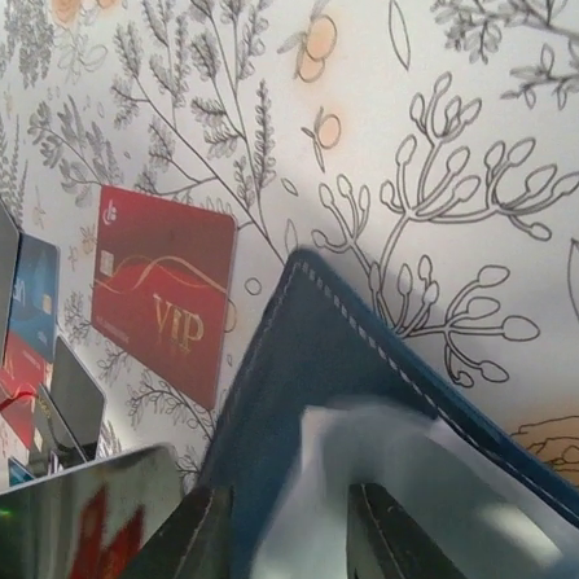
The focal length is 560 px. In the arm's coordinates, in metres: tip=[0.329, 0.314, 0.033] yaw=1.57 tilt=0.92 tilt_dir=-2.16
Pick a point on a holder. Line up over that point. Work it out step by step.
Holder: at (303, 337)
Going straight down, the gripper lands at: (350, 496)
Error right in the image ≈ -0.019 m
Error up in the image ≈ 0.030 m
Image right, in the arm's axes = (cos(yaw), sin(yaw)) = (cos(1.57), sin(1.57)) = (0.001, 1.000)
Image up, in the arm's axes = (-sin(yaw), cos(yaw)) = (-1.000, 0.001)
Move = error right * image right + error up * image up = -0.019 * (0.001, 1.000) + 0.030 * (-1.000, 0.001) = (-0.030, -0.019) m
New position = tip + move = (0.329, 0.314) + (-0.030, -0.019) = (0.299, 0.295) m
Distance to move = sqrt((-0.030)^2 + (-0.019)^2) = 0.036 m
Already lined up (within 0.02 m)? 0.036 >= 0.02, so no
